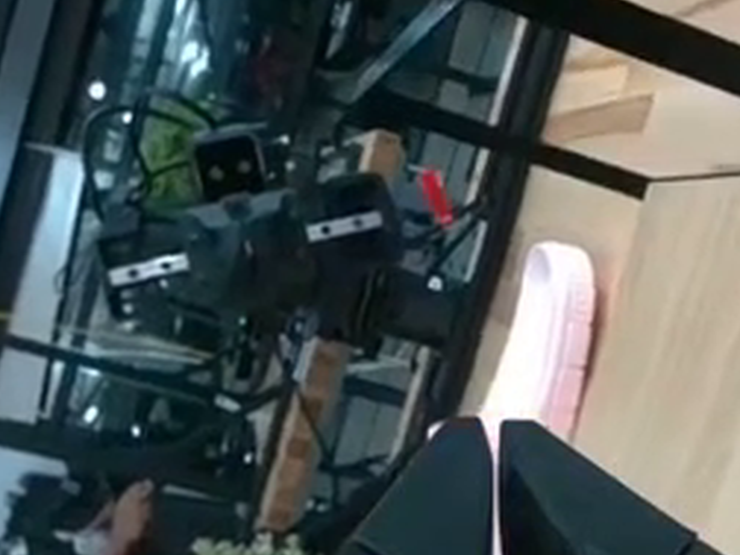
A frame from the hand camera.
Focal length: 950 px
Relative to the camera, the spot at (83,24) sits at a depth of 4.5 m.
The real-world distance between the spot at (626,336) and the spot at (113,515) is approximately 1.9 m.
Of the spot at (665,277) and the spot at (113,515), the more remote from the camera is the spot at (113,515).
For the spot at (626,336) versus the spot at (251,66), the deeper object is the spot at (251,66).
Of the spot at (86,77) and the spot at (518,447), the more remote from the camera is the spot at (86,77).
